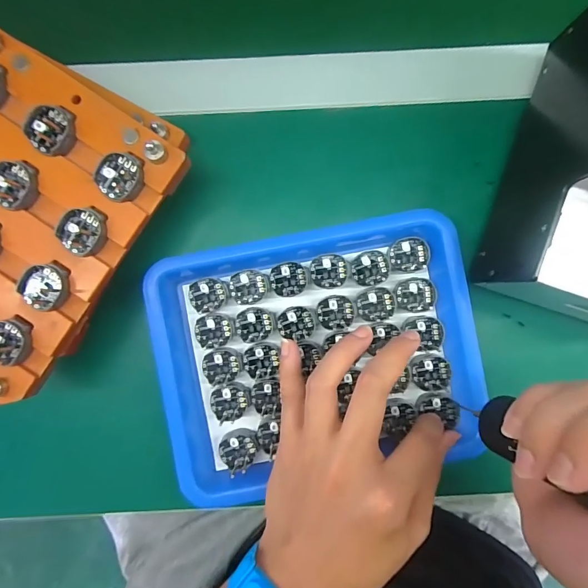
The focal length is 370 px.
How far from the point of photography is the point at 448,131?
0.928 ft

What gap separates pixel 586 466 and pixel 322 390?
11.8cm

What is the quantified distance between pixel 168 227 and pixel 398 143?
187 millimetres

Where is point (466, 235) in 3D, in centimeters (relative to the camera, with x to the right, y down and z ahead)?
(12.7, -4.3, 27.5)

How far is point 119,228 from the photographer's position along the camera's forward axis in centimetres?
22.4

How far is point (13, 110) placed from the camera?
0.23 meters

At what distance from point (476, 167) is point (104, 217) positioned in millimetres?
258

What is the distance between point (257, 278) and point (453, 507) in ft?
1.03

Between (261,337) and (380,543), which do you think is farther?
(261,337)

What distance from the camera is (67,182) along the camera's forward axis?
22.6 centimetres

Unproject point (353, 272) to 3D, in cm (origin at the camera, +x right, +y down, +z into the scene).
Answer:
(4.2, -1.6, 26.6)

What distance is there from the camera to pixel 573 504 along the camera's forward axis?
16.2 centimetres

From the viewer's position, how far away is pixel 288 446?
22.8 centimetres

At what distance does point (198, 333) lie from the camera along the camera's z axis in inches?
10.43

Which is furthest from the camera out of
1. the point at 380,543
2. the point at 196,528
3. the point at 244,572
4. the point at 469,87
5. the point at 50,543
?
the point at 50,543

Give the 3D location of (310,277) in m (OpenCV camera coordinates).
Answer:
(0.012, -0.012, 0.266)

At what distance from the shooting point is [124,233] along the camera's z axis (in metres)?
0.22

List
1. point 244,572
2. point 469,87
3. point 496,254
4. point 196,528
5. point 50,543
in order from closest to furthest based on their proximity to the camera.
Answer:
point 244,572 < point 496,254 < point 469,87 < point 196,528 < point 50,543

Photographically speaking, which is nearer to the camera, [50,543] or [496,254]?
[496,254]

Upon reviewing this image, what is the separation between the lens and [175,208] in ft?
0.91

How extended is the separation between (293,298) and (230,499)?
0.15m

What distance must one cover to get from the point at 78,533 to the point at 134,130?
56.94 inches

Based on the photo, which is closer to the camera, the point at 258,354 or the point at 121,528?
the point at 258,354
